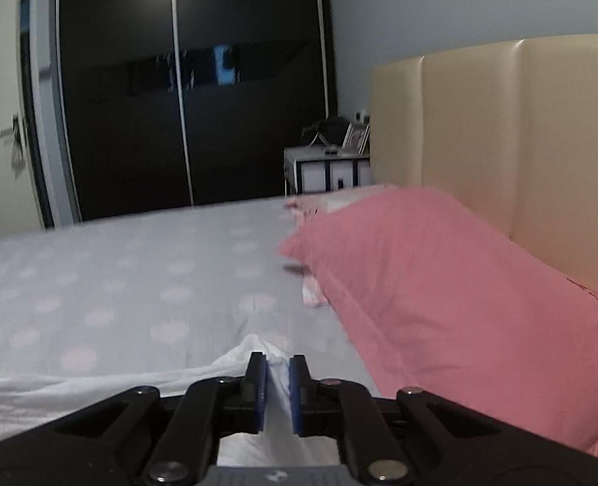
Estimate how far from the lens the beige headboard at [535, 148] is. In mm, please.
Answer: 584 mm
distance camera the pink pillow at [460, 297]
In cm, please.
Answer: 40.3 cm
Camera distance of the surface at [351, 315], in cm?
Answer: 52.7 cm
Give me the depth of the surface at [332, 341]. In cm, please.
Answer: 50.7 cm
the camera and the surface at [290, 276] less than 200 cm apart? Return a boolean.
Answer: true
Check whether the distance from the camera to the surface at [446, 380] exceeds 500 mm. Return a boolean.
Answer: false
